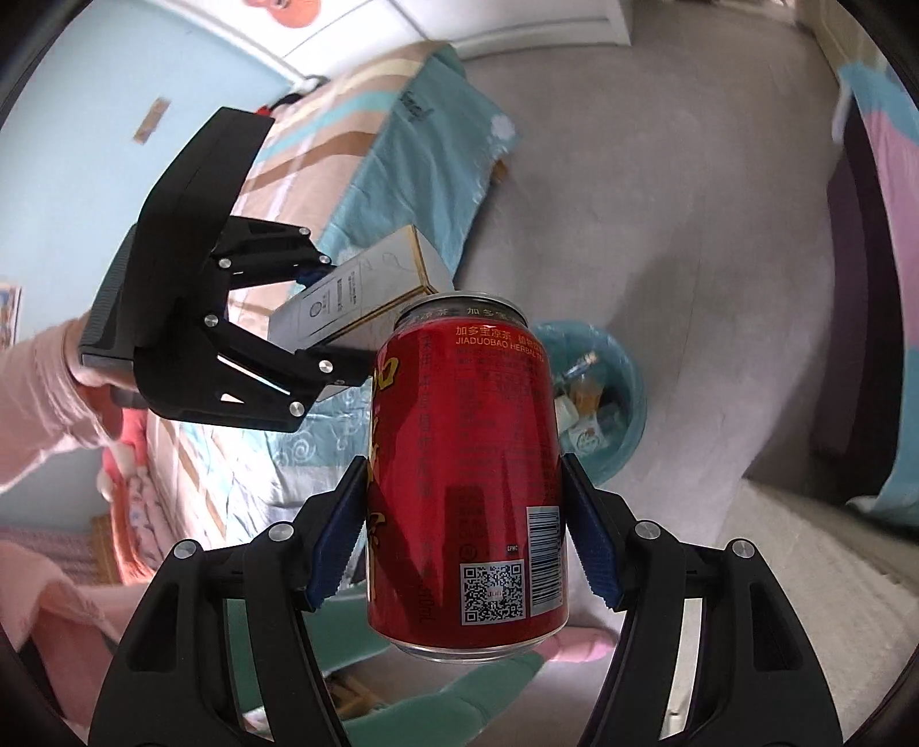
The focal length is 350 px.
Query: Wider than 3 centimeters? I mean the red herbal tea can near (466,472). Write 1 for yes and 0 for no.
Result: 1
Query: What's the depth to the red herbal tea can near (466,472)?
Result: approximately 8.9 centimeters
